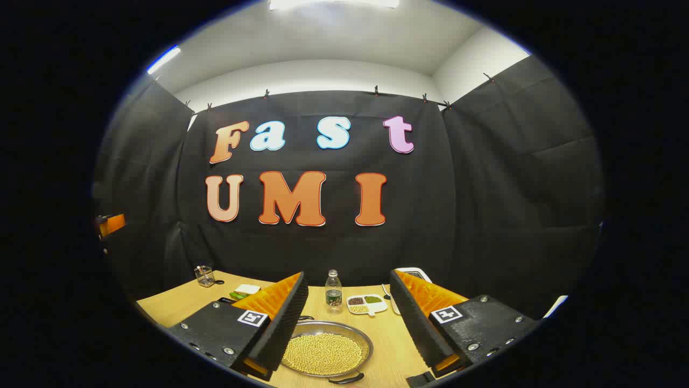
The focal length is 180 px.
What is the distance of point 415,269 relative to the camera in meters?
0.60

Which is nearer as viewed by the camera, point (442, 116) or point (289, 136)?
point (289, 136)

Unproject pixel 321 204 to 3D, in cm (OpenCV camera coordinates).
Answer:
(-11.5, 3.4, 82.1)

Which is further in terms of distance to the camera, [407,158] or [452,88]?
[452,88]

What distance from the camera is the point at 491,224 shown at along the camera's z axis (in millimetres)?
637

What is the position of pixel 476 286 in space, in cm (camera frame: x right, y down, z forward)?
(73.8, 56.4, 62.7)

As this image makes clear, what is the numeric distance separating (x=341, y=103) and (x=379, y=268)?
107.0 cm

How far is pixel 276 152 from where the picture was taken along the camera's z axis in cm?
83.2

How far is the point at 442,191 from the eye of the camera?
0.87 meters

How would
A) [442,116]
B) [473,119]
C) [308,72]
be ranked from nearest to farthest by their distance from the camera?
[473,119], [442,116], [308,72]

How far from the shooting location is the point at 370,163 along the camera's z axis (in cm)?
85.5

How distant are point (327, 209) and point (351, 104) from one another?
27.89 inches

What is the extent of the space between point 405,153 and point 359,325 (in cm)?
92.2

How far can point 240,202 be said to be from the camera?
0.79 meters

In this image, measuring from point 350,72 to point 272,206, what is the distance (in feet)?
4.56

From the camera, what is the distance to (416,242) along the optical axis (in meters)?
0.83

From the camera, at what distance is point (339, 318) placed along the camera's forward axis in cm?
46.9
